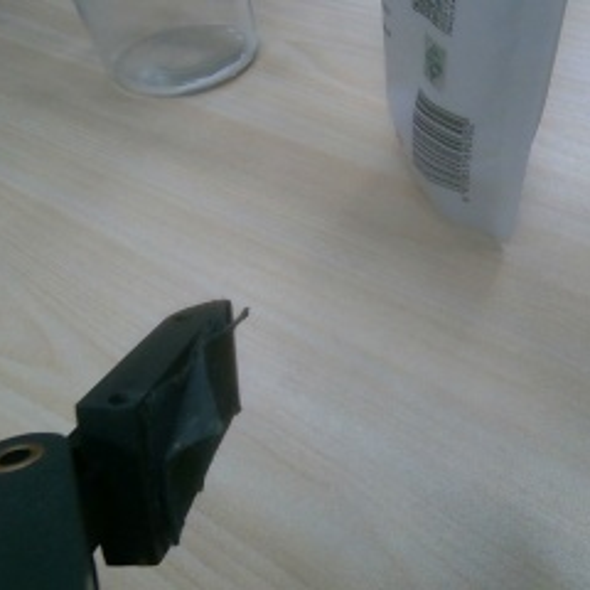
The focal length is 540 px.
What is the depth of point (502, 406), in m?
0.16
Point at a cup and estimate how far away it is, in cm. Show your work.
Location: (175, 45)
Endpoints: (97, 47), (256, 47)
Size in the image = 256 - 97 = 159 px
Real size ≈ 7.6 cm
Distance from the camera = focal length · real size / size in the image = 540 · 7.6 / 159 = 25.8 cm
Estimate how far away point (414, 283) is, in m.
0.18
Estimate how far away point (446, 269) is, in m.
0.19
